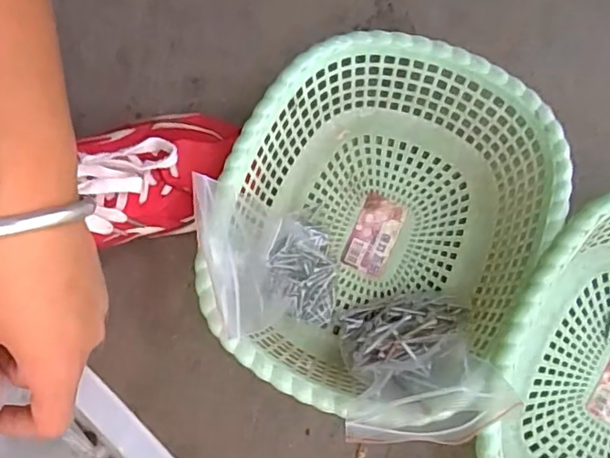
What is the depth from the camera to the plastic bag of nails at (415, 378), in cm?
40.1
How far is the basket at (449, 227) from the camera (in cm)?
44.1
